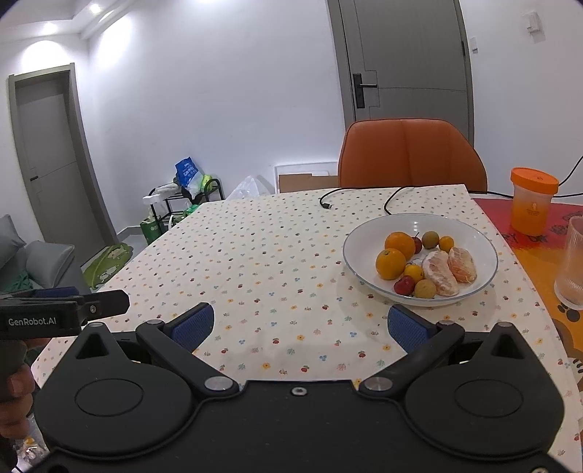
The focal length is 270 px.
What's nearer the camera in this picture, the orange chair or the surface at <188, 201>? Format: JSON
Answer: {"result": "orange chair"}
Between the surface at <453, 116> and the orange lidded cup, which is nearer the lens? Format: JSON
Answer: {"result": "orange lidded cup"}
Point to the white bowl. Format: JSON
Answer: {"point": [368, 229]}
